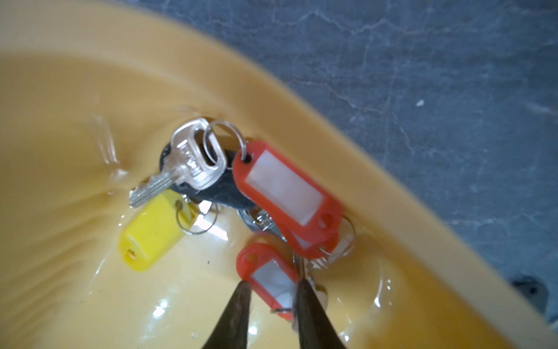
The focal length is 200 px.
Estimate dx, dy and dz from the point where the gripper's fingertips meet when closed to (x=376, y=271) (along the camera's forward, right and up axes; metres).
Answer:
(0.001, 0.050, 0.006)

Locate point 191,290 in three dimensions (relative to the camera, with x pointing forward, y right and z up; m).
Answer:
(0.105, -0.044, -0.058)

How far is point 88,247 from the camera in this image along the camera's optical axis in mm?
96

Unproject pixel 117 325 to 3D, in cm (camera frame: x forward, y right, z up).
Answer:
(10.8, -8.6, -7.8)

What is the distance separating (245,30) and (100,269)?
12.8 cm

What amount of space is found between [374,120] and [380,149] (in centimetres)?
1.2

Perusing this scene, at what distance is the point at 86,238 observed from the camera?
0.095 m

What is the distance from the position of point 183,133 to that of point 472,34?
0.119 meters

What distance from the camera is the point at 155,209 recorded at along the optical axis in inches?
3.45

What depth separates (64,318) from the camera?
104 mm

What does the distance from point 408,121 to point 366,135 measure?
0.060 feet

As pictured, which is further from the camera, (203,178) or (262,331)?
(262,331)

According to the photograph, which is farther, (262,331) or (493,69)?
(262,331)

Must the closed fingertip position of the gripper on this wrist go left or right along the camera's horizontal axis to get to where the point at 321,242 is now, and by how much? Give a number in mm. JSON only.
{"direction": "right", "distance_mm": 19}

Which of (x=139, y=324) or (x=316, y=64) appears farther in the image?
(x=139, y=324)

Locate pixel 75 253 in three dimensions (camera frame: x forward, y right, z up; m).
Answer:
(0.094, -0.095, -0.036)

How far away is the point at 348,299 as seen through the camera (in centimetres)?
10.1

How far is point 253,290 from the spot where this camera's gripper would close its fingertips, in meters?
0.015

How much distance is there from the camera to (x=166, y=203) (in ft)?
0.288

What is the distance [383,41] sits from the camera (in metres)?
0.078

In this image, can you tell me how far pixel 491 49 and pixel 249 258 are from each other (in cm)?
13.0

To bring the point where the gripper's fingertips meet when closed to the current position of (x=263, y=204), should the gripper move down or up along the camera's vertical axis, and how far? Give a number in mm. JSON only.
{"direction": "up", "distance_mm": 39}

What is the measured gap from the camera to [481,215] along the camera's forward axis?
0.310ft

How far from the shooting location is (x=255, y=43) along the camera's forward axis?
0.079 metres

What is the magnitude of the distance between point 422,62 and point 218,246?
118mm
